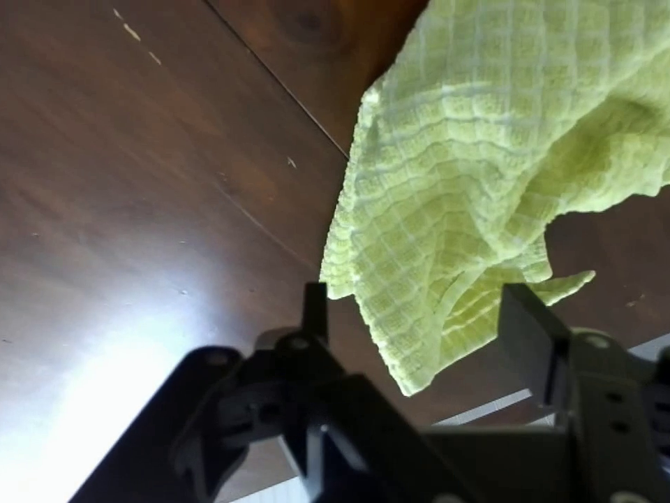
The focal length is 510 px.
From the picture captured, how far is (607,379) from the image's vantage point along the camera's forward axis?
103mm

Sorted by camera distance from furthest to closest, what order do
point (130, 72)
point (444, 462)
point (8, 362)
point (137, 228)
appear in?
point (8, 362), point (137, 228), point (130, 72), point (444, 462)

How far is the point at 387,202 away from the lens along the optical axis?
0.209 meters

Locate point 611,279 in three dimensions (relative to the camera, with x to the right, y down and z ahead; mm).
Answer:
(211, 22, 396)

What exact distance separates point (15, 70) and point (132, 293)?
159 mm

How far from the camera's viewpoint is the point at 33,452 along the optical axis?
485 millimetres

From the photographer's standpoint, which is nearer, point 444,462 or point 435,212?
point 444,462

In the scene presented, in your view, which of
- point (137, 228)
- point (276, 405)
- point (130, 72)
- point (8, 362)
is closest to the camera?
point (276, 405)

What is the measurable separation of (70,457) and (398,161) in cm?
48.4

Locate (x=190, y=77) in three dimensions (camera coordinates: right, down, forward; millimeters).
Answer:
(-66, -80, 234)

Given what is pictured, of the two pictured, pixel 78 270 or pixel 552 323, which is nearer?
pixel 552 323

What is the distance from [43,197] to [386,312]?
192 millimetres

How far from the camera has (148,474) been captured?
8.2 cm

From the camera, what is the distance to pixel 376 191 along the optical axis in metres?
0.204

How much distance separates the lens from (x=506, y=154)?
0.177 metres

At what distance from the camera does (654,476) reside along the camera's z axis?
75 millimetres

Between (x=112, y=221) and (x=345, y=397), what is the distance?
0.780 ft

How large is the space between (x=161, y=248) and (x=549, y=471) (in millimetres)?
268

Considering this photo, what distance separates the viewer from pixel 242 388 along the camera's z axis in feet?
0.369

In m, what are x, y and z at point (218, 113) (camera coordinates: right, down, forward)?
(-0.057, -0.067, 0.249)

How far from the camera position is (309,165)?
0.280 m

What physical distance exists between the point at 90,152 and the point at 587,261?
0.334m
